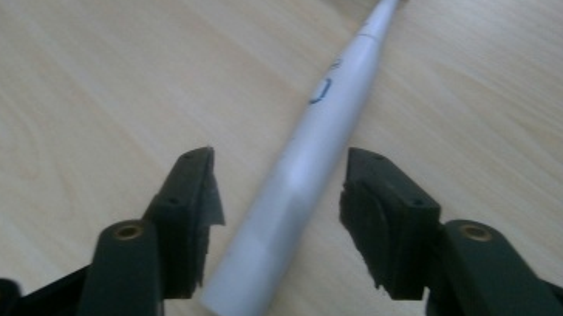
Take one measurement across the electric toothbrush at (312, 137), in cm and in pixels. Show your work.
Physical size ≈ 2.4 cm
Endpoints: (295, 129), (341, 152)
Size in pixels = sqrt((341 - 295)^2 + (152 - 129)^2) = 51 px
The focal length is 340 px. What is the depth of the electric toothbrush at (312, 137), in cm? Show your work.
Depth = focal length * physical size / size in pixels = 340 * 2.4 / 51 = 16.0 cm
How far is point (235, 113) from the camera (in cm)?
18.0
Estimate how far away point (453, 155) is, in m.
0.17
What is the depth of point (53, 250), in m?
0.16
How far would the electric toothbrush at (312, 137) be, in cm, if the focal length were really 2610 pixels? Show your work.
Depth = focal length * physical size / size in pixels = 2610 * 2.4 / 51 = 122.8 cm
